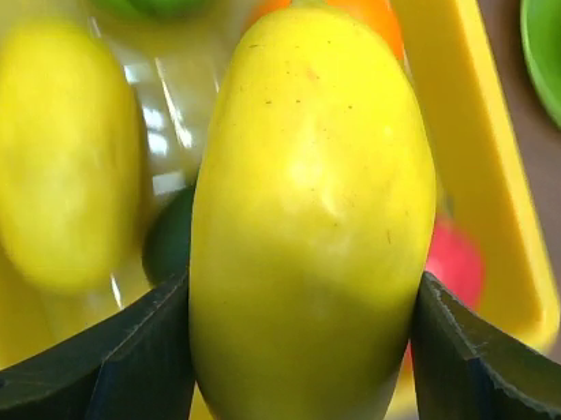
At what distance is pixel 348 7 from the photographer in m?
0.220

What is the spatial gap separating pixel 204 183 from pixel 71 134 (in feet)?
0.389

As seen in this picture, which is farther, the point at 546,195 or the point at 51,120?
the point at 546,195

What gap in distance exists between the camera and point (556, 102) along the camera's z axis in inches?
11.69

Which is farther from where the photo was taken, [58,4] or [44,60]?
[58,4]

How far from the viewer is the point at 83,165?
21.3cm

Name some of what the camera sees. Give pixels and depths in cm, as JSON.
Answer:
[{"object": "yellow tray", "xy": [471, 137], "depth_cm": 25.7}, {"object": "yellow fruit", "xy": [307, 205], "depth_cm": 10.1}]

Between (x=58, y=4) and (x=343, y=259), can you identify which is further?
(x=58, y=4)

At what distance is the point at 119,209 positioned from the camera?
0.222m

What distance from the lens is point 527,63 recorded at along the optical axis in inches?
11.53

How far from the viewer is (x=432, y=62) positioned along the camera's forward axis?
0.268 meters

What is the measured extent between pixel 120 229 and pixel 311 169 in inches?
5.60

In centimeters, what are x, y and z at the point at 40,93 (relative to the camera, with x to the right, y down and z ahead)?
(-9.1, -4.4, 21.0)

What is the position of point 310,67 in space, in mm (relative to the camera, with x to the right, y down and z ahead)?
(6, -29, 109)

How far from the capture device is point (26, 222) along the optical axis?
0.210 m

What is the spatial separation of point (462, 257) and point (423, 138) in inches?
4.60

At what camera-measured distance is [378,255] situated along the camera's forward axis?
108 mm

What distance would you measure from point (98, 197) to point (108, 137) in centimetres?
2.5
